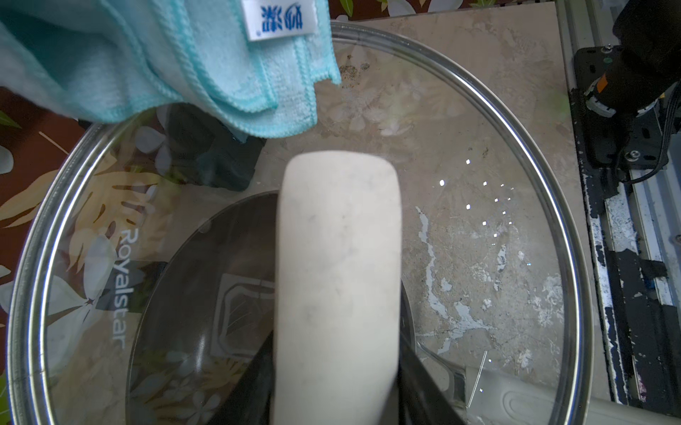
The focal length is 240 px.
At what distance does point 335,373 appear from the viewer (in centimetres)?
7.0

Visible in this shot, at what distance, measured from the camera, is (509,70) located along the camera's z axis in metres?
0.409

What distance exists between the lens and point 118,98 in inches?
3.55

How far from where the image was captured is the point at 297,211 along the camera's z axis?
0.075 meters

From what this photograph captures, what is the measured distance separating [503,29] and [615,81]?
0.218m

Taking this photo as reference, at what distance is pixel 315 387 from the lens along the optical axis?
70 mm

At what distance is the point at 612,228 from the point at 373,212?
0.384m

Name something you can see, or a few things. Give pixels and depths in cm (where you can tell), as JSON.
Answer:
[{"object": "cream bar handle", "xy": [336, 276], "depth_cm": 7.3}, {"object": "dark pan", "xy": [199, 294]}]

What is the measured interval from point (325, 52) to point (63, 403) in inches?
23.38

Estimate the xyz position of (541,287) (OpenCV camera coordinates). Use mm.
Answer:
(240, 87, 281)

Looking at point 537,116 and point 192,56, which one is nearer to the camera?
point 192,56

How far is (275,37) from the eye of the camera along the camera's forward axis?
95 mm

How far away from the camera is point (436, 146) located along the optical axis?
38.8 cm

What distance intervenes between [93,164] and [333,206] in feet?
0.511

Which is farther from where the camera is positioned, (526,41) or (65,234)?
(526,41)

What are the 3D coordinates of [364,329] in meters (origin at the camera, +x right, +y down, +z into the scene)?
(0.008, 0.034, 0.072)

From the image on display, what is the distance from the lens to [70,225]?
0.126m

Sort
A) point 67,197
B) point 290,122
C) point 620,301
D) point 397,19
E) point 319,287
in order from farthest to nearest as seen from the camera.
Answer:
point 397,19 > point 620,301 > point 67,197 > point 290,122 > point 319,287
